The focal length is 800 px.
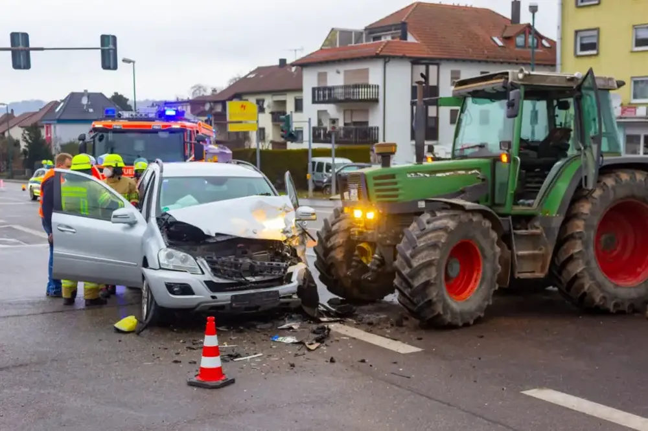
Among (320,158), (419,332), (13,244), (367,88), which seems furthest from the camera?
(367,88)

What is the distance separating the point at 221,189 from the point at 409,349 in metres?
3.41

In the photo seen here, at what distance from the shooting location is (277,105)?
232ft

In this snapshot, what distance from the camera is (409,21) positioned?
176 feet

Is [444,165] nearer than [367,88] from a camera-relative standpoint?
Yes

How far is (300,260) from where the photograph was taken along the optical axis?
9.01m

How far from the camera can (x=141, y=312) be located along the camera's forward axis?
9.41 m

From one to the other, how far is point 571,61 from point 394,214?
1437 inches

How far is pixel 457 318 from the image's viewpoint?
8.16 meters

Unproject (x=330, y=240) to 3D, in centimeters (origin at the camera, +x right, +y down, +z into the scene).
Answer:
(8, 30, 962)

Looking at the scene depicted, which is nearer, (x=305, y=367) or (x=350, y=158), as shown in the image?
(x=305, y=367)

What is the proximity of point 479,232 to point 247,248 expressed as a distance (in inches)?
99.4

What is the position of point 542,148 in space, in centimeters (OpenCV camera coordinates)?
(261, -80, 953)

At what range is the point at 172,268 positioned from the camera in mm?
8320

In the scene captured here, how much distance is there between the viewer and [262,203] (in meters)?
9.09

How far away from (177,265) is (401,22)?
4682cm

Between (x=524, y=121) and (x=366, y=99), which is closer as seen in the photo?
(x=524, y=121)

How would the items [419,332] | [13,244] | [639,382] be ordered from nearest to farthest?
[639,382], [419,332], [13,244]

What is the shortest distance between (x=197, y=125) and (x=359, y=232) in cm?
1081

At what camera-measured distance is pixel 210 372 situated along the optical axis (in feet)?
21.3

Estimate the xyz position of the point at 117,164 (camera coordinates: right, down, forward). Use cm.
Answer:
(-292, -73, 1124)

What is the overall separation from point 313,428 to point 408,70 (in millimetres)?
47580

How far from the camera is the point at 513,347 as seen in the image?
762cm
